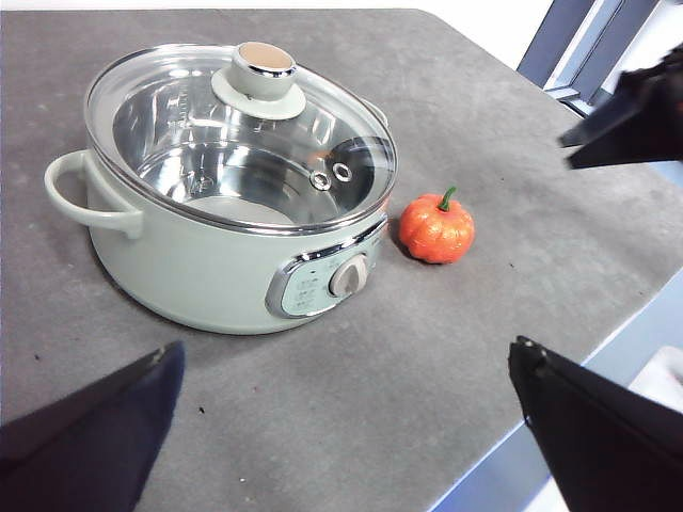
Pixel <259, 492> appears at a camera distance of 33.3 cm.
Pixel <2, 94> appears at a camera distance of 53.5 cm.
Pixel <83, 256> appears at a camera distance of 42.3 cm.
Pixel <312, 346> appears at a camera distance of 42.5 cm.
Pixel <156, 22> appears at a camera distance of 75.1 cm.
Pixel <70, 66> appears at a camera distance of 60.5 cm.
